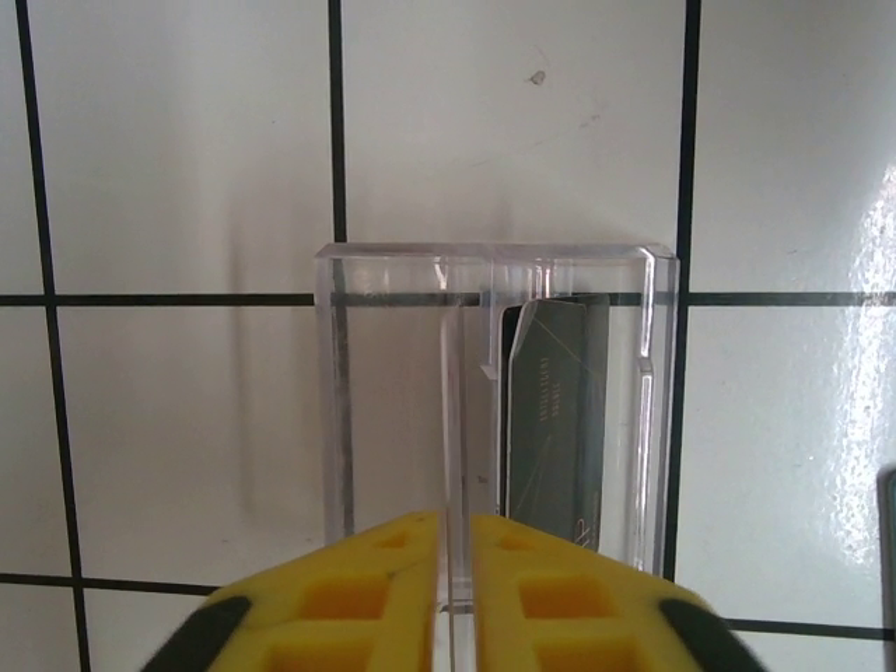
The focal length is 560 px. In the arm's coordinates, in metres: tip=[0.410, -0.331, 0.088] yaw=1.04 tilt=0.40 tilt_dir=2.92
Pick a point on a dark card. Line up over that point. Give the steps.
Dark card: at (557, 405)
Spot straight below the gripper: (482, 431)
Gap right in the picture: about 0.020 m
Gap up in the picture: about 0.015 m
Picture right, in the arm's axes = (cos(yaw), sin(yaw)) = (cos(1.04), sin(1.04)) = (0.506, 0.862)
Picture up, in the arm's axes = (-sin(yaw), cos(yaw)) = (-0.862, 0.506)
Move = gap right * picture right + gap up * picture up = 0.020 * (0.506, 0.862) + 0.015 * (-0.862, 0.506) = (-0.003, 0.025) m
Target = tip + move = (0.410, -0.331) + (-0.003, 0.025) = (0.407, -0.306) m
Distance to move = sqrt((-0.003)^2 + 0.025^2) = 0.025 m
Lined up before moving (within 0.02 m)? 0.025 >= 0.02, so no
